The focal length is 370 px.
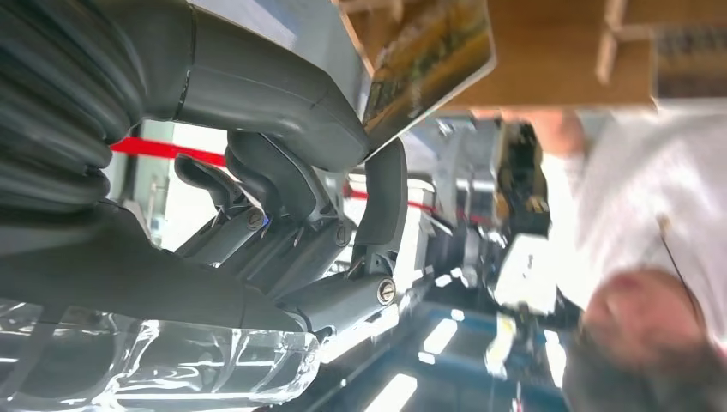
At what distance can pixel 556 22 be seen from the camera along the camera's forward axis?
0.168 meters

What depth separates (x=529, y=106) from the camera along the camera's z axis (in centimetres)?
16.8

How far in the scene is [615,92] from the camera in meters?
0.154

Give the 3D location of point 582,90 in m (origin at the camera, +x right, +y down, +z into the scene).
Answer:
(0.096, -0.052, 0.159)

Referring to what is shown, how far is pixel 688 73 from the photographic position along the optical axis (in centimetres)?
12.3

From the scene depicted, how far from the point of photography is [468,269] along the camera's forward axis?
2.134m

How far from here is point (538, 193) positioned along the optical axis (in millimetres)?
2019

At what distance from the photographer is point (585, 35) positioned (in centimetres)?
16.2

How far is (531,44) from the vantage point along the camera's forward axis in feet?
0.566

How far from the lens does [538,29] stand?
0.564ft
